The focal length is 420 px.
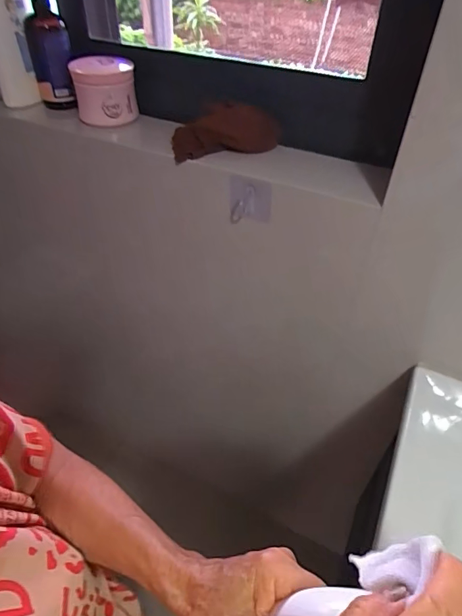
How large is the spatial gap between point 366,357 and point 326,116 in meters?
0.402

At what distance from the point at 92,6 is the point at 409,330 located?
29.59 inches

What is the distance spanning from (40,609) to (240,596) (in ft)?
0.410

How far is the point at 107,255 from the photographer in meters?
0.978

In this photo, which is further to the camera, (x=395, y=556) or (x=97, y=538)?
(x=97, y=538)

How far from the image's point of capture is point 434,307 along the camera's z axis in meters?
0.645

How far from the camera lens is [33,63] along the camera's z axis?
0.736 meters

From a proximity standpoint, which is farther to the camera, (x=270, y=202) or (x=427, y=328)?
(x=427, y=328)

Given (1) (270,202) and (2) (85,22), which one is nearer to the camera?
(1) (270,202)

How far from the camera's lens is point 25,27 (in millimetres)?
708

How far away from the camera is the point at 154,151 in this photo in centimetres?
65.0

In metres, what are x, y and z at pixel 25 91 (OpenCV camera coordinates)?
(-0.374, -0.394, 0.763)

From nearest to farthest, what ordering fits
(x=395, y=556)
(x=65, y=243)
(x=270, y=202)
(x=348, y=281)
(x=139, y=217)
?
(x=395, y=556) < (x=270, y=202) < (x=348, y=281) < (x=139, y=217) < (x=65, y=243)

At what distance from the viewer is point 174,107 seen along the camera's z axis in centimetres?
72.0

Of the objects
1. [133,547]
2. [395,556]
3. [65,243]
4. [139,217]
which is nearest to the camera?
[395,556]

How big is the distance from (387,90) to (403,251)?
212mm

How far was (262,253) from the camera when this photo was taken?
682 mm

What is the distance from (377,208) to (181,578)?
0.466 m

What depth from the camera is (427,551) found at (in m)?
0.219

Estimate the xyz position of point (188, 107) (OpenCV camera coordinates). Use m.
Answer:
(-0.072, -0.340, 0.712)

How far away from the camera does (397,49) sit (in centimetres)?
51.1

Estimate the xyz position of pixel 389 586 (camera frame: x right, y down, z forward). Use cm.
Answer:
(8.2, 14.3, 21.6)

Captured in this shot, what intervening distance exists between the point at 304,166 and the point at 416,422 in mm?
419
